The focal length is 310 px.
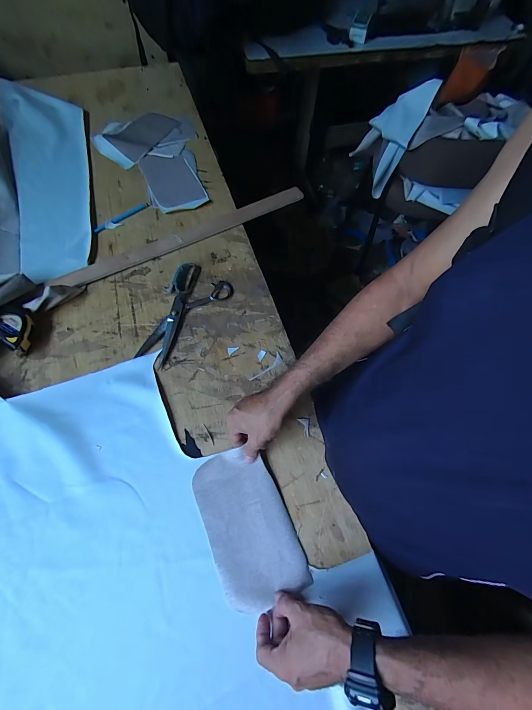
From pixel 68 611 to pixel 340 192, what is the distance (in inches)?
82.39

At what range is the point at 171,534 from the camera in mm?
472

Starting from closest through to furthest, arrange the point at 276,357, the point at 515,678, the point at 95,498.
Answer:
1. the point at 515,678
2. the point at 95,498
3. the point at 276,357

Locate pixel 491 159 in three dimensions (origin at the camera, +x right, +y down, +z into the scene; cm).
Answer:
(78.1, -67.8, 108.2)

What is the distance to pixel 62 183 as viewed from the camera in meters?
0.77

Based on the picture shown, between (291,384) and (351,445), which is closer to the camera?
(351,445)

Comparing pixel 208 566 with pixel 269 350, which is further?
pixel 269 350

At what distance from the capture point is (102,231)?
70.9cm

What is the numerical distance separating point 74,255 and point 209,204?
328 mm

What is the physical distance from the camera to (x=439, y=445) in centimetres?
23.6

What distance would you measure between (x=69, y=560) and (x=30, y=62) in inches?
56.45

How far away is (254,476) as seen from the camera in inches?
19.91

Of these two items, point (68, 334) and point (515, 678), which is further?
point (68, 334)

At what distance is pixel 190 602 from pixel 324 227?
1757 mm

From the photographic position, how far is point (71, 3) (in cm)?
89.6

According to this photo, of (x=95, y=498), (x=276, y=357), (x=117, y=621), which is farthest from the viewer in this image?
(x=276, y=357)

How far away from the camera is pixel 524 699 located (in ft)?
0.87

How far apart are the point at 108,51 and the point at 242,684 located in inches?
62.59

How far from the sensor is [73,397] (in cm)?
54.5

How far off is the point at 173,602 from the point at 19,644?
0.664 ft

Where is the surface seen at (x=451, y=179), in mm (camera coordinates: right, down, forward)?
(703, -664, 1183)

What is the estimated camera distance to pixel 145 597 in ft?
1.44

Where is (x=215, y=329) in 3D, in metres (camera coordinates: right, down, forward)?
(-0.102, -0.052, 0.625)
